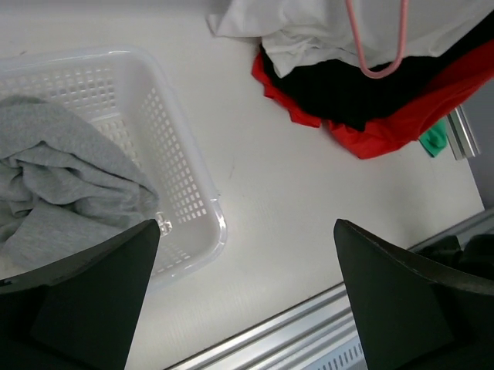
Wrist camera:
If we cropped this photo down to only its right half, would the white basket seen at [116, 88] still be in it? no
Would a small pan to the left move the grey garment seen at [72, 192] closer to the edge of the picture? no
